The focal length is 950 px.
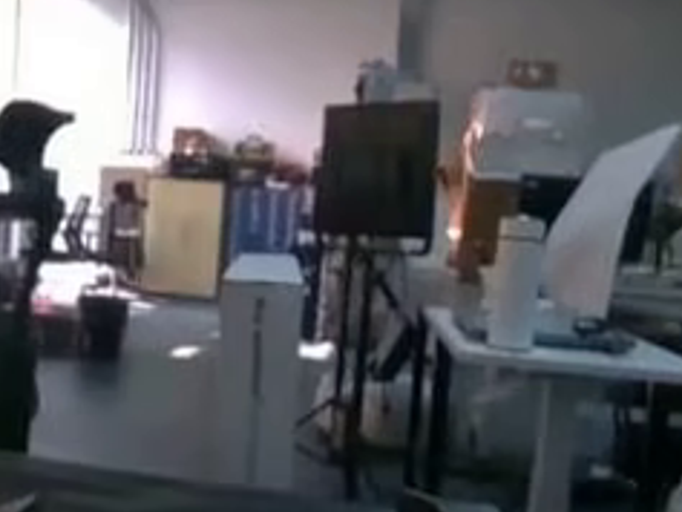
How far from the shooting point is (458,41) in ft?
26.78

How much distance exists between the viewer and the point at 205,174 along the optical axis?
8144 millimetres

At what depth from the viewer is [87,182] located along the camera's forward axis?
316.31 inches

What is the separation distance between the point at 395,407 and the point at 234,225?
4.45 m

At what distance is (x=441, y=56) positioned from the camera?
26.852 feet

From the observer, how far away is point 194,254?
8187 mm

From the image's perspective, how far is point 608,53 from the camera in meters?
8.09

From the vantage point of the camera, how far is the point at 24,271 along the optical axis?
7.112 ft

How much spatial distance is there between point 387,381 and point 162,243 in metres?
4.54

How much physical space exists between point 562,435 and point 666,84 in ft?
23.23

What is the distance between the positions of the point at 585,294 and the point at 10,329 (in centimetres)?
140.9

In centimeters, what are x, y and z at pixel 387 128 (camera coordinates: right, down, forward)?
(9.9, -30.2, 231.8)

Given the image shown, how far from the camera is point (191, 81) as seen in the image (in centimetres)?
814.3

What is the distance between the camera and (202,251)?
8.17 m

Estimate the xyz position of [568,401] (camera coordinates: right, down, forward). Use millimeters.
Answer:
(338, 223, 1519)

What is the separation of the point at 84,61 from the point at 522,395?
5555 mm

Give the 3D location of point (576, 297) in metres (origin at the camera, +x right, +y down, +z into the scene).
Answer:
(0.584, 0.109, 2.544)

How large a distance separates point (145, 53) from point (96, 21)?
19.62 inches

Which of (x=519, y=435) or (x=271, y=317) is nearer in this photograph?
(x=271, y=317)
